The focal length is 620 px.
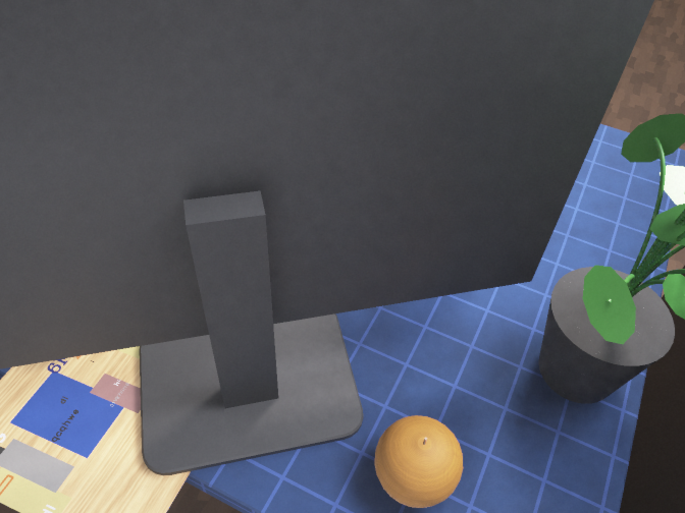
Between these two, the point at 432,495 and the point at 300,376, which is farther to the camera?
the point at 300,376

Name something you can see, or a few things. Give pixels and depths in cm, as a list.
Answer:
- monitor (212, 131): 40.9 cm

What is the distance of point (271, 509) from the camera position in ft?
1.907

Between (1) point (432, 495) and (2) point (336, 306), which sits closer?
(1) point (432, 495)

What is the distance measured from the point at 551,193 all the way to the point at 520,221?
0.122 feet

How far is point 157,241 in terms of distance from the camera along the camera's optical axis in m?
0.473

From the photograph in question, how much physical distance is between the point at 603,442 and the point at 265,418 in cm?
34.9

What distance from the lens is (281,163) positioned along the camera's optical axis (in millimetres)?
443

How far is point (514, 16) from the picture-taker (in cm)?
39.5

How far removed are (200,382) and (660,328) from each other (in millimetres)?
465

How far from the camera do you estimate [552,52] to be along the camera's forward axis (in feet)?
1.388

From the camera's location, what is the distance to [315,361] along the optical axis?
2.213 feet

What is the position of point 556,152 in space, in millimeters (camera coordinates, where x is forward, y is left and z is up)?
(499, -172, 84)

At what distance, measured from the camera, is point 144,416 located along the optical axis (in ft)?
2.051

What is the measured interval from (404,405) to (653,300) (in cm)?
27.6

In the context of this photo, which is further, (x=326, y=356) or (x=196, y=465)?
(x=326, y=356)

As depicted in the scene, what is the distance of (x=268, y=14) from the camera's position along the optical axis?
358 mm

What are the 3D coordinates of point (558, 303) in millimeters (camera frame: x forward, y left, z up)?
(617, -215, -47)
